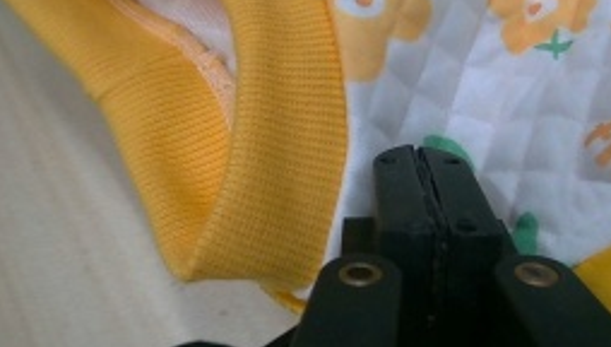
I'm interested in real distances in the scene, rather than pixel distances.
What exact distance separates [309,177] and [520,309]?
0.05m

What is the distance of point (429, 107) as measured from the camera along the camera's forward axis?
4.36 inches

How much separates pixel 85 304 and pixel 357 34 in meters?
0.12

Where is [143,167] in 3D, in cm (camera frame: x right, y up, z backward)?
(-3.2, 0.1, -10.9)

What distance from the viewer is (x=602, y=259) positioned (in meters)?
0.10

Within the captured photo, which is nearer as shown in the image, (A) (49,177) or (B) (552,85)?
(B) (552,85)

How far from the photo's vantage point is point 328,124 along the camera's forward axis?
99 millimetres

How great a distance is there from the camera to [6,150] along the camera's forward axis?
20.0 centimetres

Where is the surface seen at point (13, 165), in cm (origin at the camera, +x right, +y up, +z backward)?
(-10.1, 0.3, -19.7)

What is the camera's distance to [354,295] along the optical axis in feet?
0.21

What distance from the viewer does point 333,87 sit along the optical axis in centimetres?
10.1

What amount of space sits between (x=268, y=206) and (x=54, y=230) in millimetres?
114

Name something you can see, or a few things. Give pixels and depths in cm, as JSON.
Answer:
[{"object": "cloth", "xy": [583, 25], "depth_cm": 10.4}, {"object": "yellow collar", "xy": [258, 112], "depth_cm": 9.5}]

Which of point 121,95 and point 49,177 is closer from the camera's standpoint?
point 121,95

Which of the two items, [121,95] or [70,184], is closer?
[121,95]

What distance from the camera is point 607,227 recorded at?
0.09 metres

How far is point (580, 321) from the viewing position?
0.190 feet

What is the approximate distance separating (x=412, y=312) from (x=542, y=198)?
3.9 centimetres
